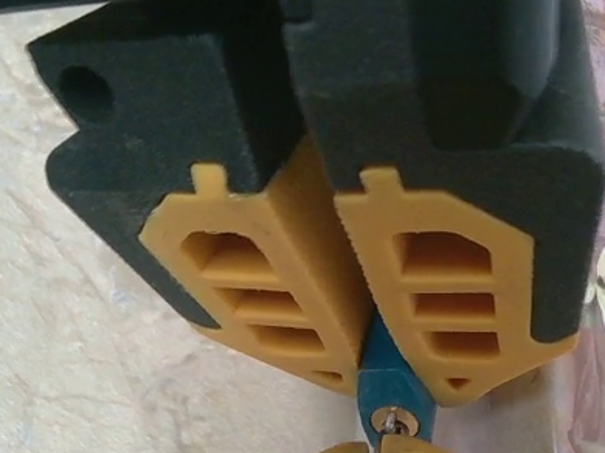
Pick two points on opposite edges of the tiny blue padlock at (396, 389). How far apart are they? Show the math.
Physical size: about 1.0 cm
Edge pixels: (358, 400), (421, 383)
Size in the image = sqrt((421 - 358)^2 + (400 - 383)^2) = 65 px
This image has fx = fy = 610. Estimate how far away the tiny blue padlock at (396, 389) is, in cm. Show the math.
Depth = focal length * physical size / size in the image = 610 * 1.0 / 65 = 9.4 cm
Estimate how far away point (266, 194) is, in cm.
6.2
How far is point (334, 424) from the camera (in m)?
0.192
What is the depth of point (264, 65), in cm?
6.1
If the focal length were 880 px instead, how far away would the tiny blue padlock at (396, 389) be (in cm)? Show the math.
Depth = focal length * physical size / size in the image = 880 * 1.0 / 65 = 13.5 cm
